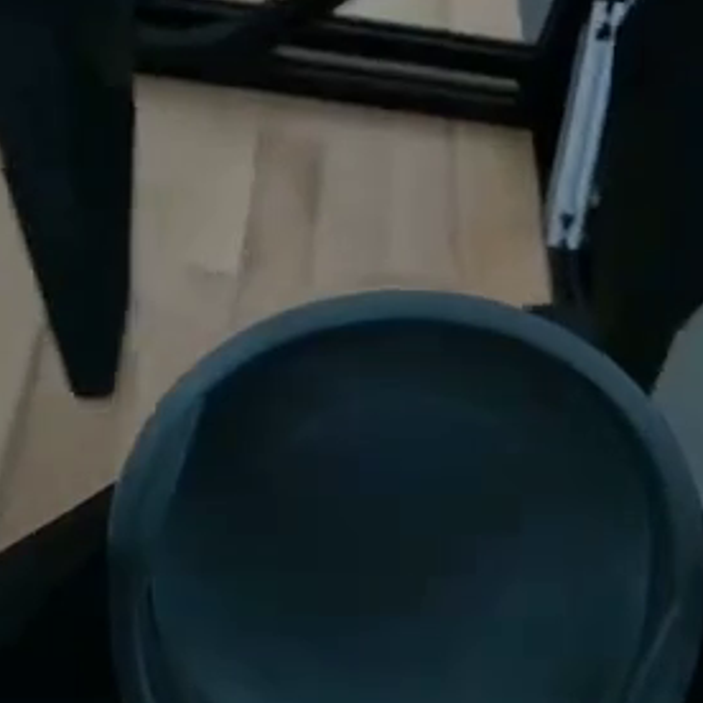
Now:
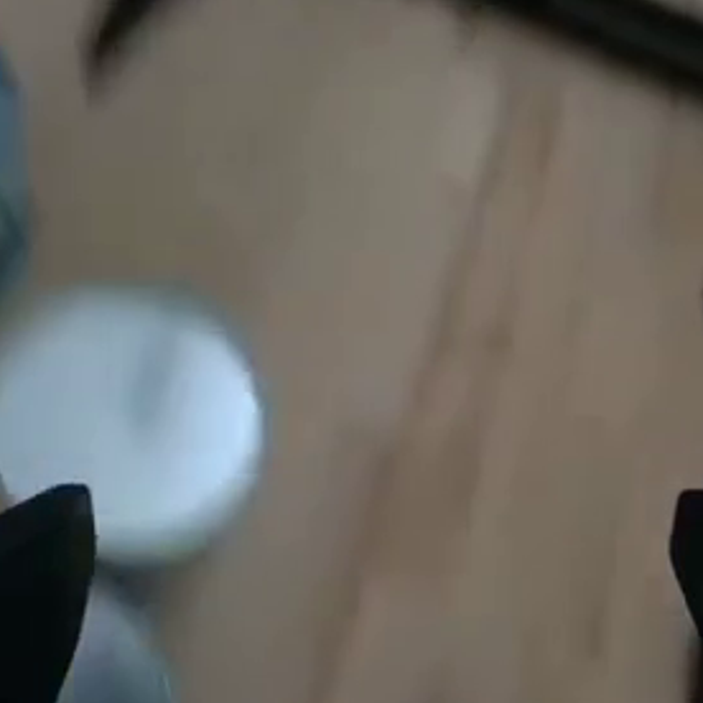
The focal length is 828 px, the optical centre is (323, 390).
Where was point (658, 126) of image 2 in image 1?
[437, 158]
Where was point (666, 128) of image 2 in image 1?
[446, 158]
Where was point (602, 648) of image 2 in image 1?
out of view
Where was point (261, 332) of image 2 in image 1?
hidden
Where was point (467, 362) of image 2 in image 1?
hidden
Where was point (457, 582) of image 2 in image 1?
out of view
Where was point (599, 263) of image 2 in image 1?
hidden
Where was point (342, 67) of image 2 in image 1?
hidden
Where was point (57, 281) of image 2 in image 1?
out of view
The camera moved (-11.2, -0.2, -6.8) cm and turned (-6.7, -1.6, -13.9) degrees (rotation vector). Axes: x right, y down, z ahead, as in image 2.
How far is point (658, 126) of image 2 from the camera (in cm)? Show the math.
Match in image 1: (437, 158)
Lens distortion: small
Corrected for the turn = (437, 158) rotated by (6.7, 1.6, 13.9) degrees = (532, 88)
Disparity in x = 532 - 658 = -126 px
Pixels from centre = 532 - 323 = 209 px
Depth = (focal length · move right - pixels from centre · move ahead) / disparity = (828 · (-11.2) - 209 · (-6.8)) / (-126) = (-9273.6 - (-1421.2)) / (-126) = -7852.4 / (-126) = 62.3 cm
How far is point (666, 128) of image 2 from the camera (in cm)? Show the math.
Match in image 1: (446, 158)
Lens distortion: small
Corrected for the turn = (446, 158) rotated by (6.7, 1.6, 13.9) degrees = (541, 90)
Disparity in x = 541 - 666 = -125 px
Pixels from centre = 541 - 323 = 218 px
Depth = (focal length · move right - pixels from centre · move ahead) / disparity = (828 · (-11.2) - 218 · (-6.8)) / (-125) = (-9273.6 - (-1482.4)) / (-125) = -7791.2 / (-125) = 62.3 cm
